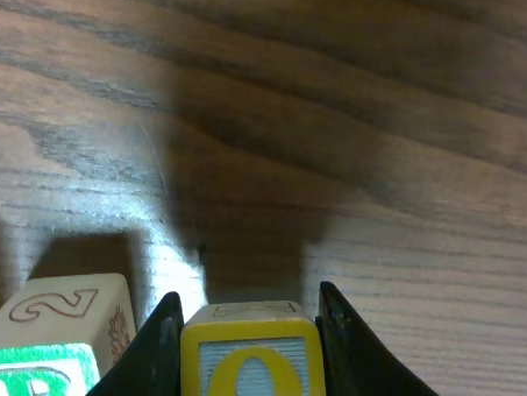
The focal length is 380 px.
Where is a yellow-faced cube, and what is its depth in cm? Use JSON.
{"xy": [251, 354], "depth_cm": 7.9}
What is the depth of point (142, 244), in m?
0.108
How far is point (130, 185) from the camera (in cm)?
10.3
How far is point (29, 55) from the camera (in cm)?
9.3
